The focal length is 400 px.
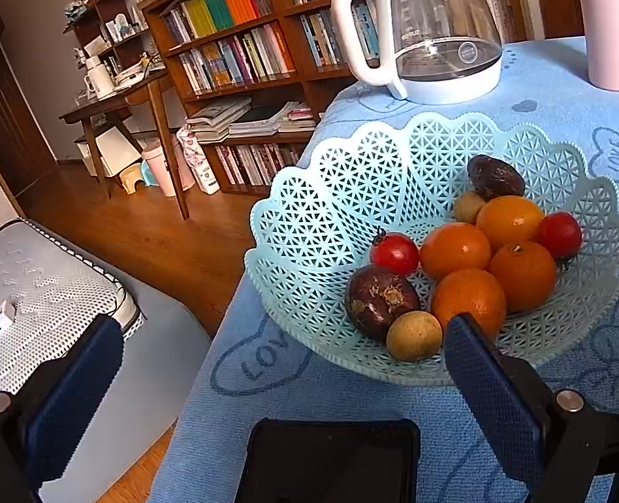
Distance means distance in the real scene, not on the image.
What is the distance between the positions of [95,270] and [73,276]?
80 mm

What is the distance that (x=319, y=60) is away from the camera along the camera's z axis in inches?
54.54

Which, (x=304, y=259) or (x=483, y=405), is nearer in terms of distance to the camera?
(x=483, y=405)

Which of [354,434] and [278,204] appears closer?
[354,434]

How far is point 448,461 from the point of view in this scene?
0.151 metres

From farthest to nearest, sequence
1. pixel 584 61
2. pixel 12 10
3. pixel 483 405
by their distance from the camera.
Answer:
1. pixel 12 10
2. pixel 584 61
3. pixel 483 405

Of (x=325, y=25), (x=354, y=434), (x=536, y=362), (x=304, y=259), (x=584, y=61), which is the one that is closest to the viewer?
(x=536, y=362)

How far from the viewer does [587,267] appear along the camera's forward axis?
6.86 inches

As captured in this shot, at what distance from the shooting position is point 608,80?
0.327 metres

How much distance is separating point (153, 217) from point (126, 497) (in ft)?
5.696

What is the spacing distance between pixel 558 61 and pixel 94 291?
1151mm

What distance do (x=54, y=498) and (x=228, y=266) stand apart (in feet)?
3.747

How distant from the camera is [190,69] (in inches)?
70.64

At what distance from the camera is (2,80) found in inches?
151.03

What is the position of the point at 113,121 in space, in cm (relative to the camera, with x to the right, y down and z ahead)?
(-151.4, -98.1, 272.9)

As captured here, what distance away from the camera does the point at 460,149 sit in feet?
0.907

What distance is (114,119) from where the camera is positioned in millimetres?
2721

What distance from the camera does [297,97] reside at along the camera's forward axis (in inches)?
67.27

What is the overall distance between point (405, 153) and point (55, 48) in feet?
13.043

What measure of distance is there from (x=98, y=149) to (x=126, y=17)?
1.074 meters

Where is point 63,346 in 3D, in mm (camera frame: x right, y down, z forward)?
(-601, 254, 846)

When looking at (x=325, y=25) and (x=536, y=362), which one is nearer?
(x=536, y=362)

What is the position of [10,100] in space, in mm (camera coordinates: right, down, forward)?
(-4001, -1924, 3997)
